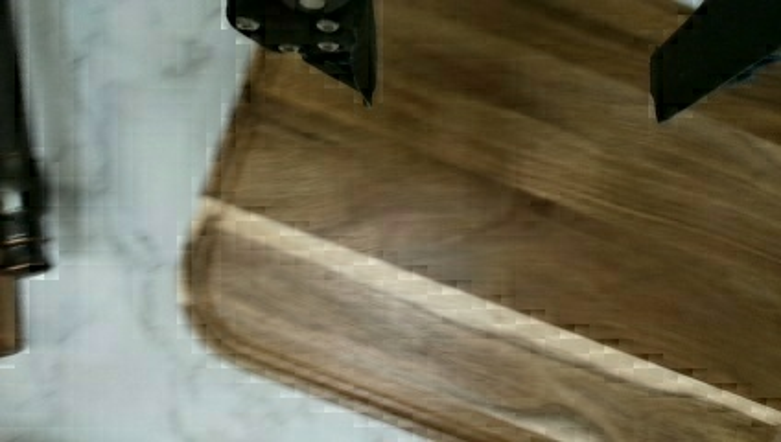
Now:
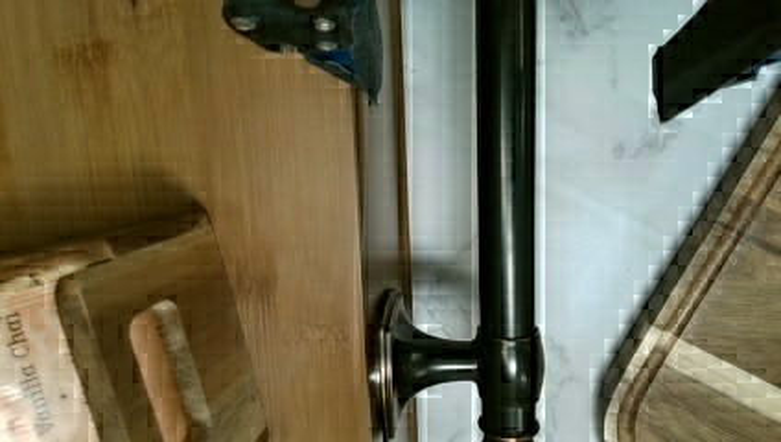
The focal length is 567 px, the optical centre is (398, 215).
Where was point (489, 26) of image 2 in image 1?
out of view
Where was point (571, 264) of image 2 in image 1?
[146, 164]
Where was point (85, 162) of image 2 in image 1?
out of view
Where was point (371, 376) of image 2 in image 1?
out of view
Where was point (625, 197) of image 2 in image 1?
[180, 106]
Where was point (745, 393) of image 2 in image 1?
[287, 244]
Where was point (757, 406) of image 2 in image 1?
[299, 253]
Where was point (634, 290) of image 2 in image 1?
[199, 179]
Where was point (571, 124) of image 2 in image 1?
[131, 53]
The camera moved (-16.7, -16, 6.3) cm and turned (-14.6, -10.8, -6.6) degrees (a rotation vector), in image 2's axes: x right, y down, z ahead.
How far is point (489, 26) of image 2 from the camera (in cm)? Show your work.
In image 1: out of view, so can't triangulate
Depth: about 19.9 cm
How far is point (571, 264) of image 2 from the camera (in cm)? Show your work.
In image 1: (146, 164)
Lens distortion: small
Without the rotation = (146, 164) rotated by (14.6, 10.8, 6.6) degrees = (270, -4)
Shift in x = 270 - 571 = -301 px
Pixels from centre = 270 - 398 = -128 px
Depth = (focal length * move right - pixels from centre * move ahead) / shift = (567 * (-16.7) - (-128) * 6.3) / (-301) = (-9468.9 - (-806.4)) / (-301) = -8662.5 / (-301) = 28.8 cm
